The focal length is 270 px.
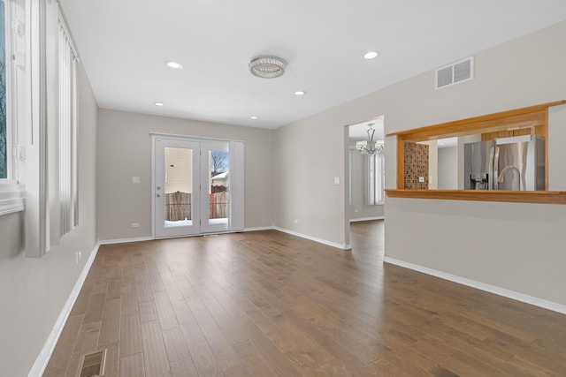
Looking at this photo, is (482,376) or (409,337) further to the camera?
(409,337)

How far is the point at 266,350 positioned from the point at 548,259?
2679 mm

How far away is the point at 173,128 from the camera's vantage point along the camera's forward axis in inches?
226

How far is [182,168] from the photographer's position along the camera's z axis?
5.85 meters

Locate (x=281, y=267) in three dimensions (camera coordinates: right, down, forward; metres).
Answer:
(-0.02, 1.09, 3.64)

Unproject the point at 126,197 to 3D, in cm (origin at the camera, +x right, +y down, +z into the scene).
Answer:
(-311, 18, 528)

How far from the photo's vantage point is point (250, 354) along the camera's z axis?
5.84ft

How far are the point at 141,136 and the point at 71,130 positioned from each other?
10.7 feet

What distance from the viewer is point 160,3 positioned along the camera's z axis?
7.11 feet

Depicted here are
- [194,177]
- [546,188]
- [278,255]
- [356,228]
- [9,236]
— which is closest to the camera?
[9,236]

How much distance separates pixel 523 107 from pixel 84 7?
408 centimetres

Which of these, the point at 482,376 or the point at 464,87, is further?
the point at 464,87

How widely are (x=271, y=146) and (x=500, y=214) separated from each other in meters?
5.13

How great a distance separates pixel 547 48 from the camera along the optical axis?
2.47 meters

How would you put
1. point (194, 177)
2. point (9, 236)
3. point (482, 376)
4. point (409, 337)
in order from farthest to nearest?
point (194, 177)
point (409, 337)
point (482, 376)
point (9, 236)

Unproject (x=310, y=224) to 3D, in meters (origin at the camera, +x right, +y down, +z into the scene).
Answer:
(0.59, 0.77, 5.62)

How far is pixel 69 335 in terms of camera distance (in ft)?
6.55

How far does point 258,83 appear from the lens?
3838 millimetres

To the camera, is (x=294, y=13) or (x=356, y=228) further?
(x=356, y=228)

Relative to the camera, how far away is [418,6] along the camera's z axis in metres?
2.20

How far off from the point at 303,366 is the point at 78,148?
9.93 feet

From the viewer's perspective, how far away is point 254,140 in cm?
671

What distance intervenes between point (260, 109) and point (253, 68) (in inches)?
80.9
